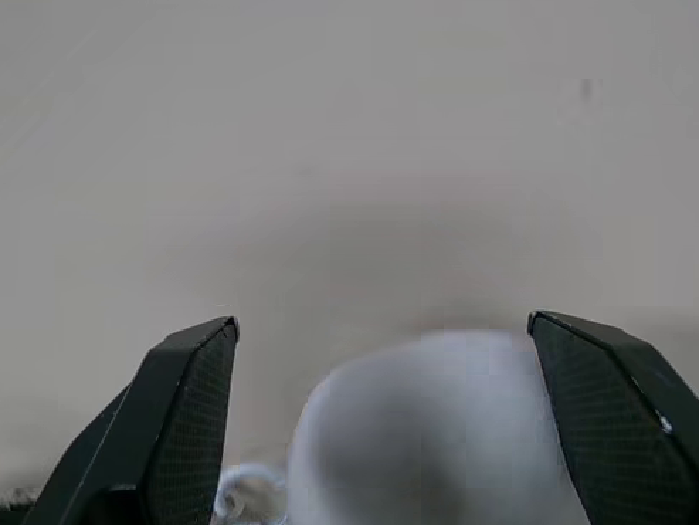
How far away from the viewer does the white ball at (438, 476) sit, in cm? 9 centimeters.
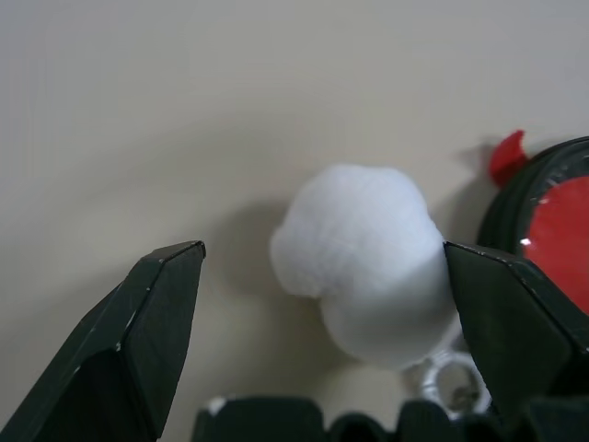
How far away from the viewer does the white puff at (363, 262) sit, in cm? 9 centimeters.
